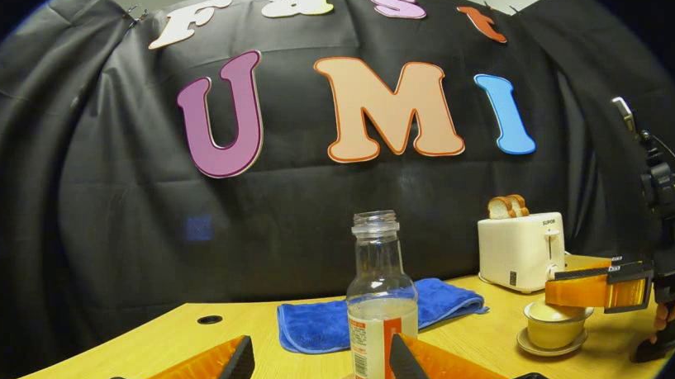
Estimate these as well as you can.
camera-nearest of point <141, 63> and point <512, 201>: point <512, 201>
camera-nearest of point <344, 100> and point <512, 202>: point <512, 202>
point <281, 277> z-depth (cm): 55.5
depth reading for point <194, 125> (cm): 60.0
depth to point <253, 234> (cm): 56.9
